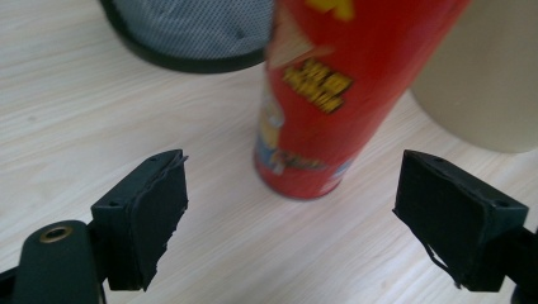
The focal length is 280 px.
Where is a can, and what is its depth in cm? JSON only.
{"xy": [352, 47], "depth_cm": 9.2}
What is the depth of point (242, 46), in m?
0.244
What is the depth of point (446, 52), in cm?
21.0
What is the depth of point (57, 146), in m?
0.198
